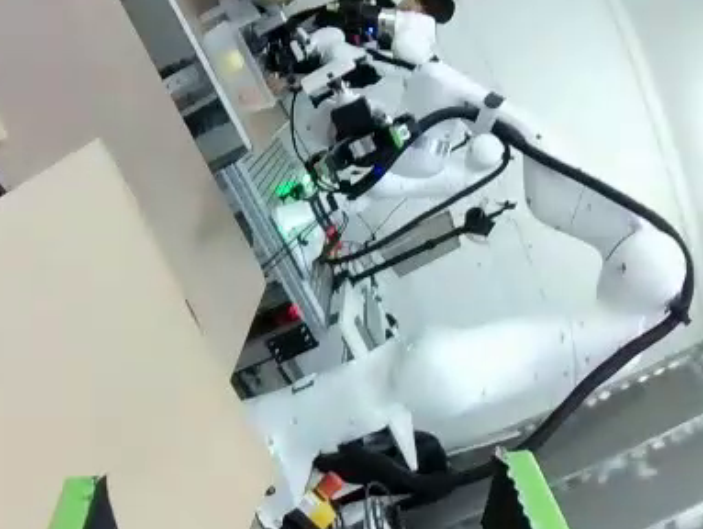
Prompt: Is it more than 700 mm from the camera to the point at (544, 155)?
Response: yes

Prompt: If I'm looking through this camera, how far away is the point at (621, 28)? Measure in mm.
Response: 2887 mm

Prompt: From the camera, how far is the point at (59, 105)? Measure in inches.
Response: 23.7 in

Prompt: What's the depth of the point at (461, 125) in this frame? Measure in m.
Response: 0.992 m

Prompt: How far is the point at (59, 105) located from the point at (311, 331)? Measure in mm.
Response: 1507 mm

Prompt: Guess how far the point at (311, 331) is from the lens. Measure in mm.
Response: 2053 mm

